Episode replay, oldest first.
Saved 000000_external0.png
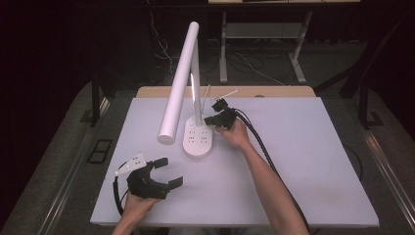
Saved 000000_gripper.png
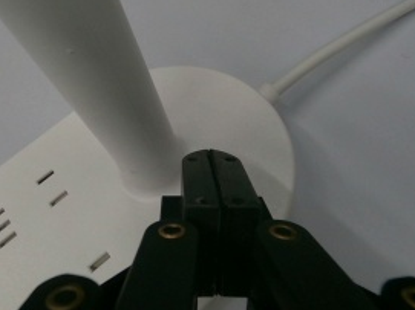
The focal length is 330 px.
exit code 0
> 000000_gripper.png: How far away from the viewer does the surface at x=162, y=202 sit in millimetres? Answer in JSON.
{"result_mm": 94}
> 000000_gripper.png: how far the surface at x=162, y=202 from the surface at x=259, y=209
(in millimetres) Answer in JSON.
{"result_mm": 31}
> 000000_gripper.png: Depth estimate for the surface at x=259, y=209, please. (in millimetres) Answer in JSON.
{"result_mm": 74}
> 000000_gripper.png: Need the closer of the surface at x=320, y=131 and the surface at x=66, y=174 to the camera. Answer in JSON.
{"result": "surface at x=66, y=174"}
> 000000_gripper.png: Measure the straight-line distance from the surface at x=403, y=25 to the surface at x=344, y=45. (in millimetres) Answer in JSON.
{"result_mm": 33}
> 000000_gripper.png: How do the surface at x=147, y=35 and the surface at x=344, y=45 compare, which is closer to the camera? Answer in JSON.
{"result": "surface at x=344, y=45"}
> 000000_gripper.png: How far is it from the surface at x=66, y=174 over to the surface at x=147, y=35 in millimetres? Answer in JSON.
{"result_mm": 115}
